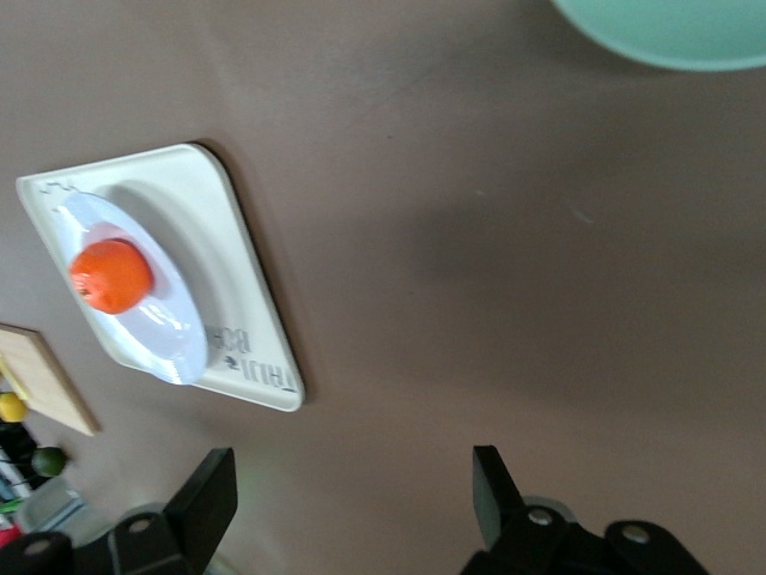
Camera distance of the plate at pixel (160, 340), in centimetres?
55.5
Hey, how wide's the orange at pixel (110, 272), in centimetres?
7.3
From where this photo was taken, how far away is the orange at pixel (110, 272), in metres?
0.459
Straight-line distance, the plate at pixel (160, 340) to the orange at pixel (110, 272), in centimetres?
12.4
